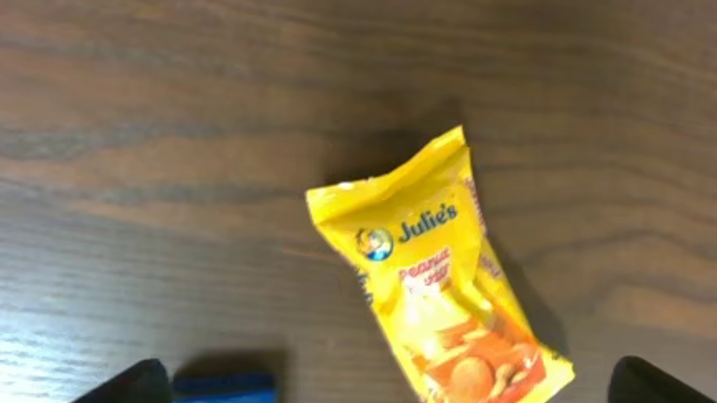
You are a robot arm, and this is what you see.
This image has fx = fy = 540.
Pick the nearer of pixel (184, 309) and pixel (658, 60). Pixel (184, 309) is closer.
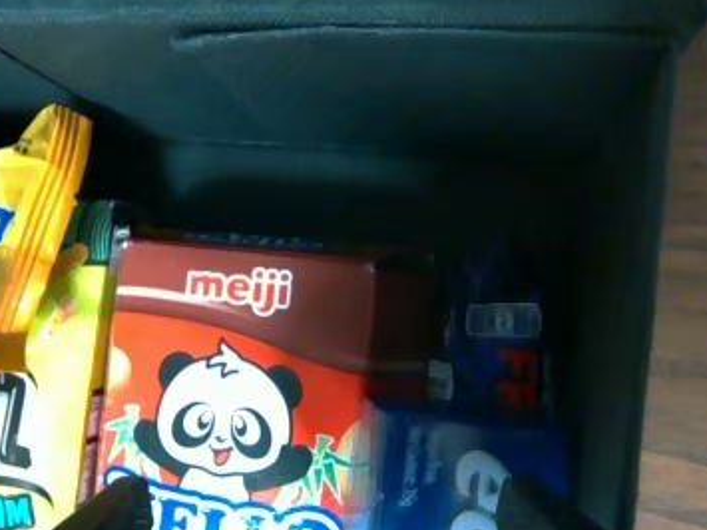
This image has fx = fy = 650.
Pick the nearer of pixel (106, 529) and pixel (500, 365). Pixel (106, 529) is closer.
